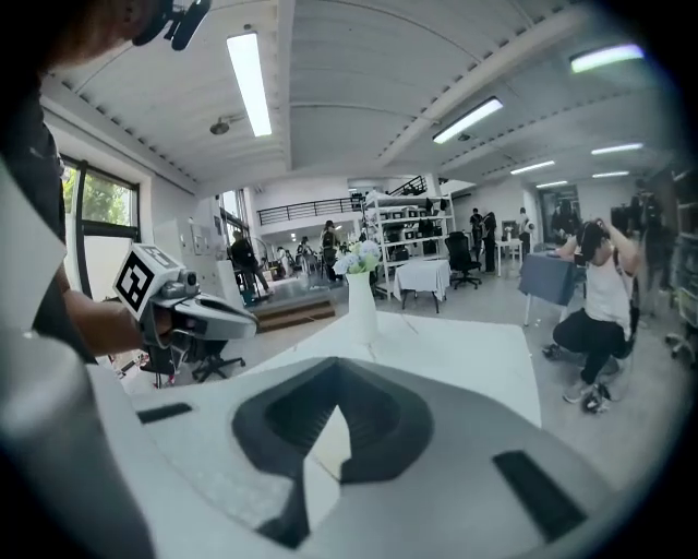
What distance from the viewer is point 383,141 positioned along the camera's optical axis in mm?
2401

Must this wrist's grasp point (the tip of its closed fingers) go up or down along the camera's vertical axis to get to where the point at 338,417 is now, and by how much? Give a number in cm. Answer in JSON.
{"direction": "down", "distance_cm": 22.7}

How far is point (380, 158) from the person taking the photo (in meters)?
2.974

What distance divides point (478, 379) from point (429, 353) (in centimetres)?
15.1

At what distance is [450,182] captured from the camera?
4.431 metres

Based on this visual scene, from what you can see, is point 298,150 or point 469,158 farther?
point 469,158

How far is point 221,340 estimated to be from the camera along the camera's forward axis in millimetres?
171

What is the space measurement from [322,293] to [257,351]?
1.605 m

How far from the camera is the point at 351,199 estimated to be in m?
4.458

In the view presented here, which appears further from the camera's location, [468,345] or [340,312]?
[340,312]

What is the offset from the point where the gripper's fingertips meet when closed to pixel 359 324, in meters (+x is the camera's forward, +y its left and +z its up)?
(0.416, -0.069, -0.100)

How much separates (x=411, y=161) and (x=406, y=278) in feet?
9.690

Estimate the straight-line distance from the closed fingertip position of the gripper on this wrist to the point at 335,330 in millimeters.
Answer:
578

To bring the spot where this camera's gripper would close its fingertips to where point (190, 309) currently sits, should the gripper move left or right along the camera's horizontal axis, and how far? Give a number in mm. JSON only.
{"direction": "left", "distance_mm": 169}

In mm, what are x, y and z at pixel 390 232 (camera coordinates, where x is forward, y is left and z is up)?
(3002, -968, 879)

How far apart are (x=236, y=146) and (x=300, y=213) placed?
8.277 ft

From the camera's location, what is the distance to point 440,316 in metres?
2.016

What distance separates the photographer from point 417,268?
213.9 cm

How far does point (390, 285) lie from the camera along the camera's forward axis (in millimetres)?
2939

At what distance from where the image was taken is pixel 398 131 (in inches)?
83.25

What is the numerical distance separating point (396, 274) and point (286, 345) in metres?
1.866

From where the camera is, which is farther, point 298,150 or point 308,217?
point 308,217

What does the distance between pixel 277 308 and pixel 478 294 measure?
3575mm

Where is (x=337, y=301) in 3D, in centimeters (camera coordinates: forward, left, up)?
(323.5, 5.6, -47.6)

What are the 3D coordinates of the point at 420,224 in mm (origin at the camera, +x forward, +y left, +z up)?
(3023, -1609, 1077)

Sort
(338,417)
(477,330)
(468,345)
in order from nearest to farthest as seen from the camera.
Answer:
1. (338,417)
2. (468,345)
3. (477,330)

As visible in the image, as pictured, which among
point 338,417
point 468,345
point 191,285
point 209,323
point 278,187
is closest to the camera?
point 209,323
